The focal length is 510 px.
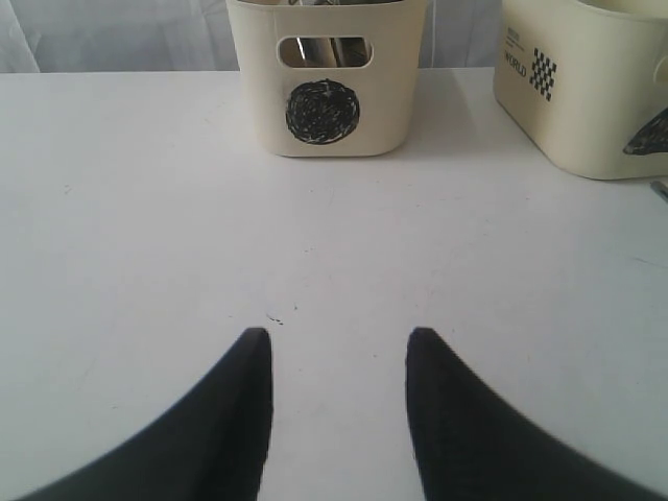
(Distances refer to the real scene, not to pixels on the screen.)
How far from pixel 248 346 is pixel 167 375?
21.7 centimetres

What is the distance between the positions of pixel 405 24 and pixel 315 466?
327mm

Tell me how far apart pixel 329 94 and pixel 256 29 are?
7.9 cm

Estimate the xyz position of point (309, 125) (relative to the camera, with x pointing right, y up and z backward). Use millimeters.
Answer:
(-21, 93, -469)

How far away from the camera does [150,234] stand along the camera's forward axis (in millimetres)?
410

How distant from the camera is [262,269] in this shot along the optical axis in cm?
37.2

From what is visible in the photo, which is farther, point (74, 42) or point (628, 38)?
point (74, 42)

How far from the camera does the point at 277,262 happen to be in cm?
37.9

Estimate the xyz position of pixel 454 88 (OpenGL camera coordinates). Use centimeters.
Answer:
(14.9, 17.1, -63.4)

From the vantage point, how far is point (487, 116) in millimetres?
570

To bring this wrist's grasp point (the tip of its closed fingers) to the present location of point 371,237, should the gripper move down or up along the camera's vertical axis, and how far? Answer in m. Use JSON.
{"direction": "up", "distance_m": 0.024}

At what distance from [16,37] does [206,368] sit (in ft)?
2.21

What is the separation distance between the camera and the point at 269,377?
0.371 ft

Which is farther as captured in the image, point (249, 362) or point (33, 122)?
point (33, 122)

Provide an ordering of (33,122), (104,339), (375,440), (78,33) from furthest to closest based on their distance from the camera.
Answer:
(78,33), (33,122), (104,339), (375,440)

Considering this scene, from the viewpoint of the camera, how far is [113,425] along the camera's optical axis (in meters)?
0.27

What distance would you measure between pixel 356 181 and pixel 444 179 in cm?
8.0

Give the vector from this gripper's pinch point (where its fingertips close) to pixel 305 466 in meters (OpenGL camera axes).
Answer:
(-0.015, -0.085, -0.134)

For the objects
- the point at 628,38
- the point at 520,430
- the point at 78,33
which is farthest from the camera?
the point at 78,33

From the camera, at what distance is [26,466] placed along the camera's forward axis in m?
0.26

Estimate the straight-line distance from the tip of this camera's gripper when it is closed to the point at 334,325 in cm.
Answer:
21.0

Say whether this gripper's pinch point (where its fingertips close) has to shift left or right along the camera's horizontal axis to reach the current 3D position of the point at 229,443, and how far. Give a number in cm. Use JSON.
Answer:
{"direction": "left", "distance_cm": 1.7}

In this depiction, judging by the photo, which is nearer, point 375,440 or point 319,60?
point 375,440

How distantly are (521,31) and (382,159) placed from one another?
0.18 metres

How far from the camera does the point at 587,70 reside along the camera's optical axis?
15.92 inches

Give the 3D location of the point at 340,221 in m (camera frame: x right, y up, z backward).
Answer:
(0.006, 0.005, -0.418)

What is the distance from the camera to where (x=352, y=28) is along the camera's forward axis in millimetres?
406
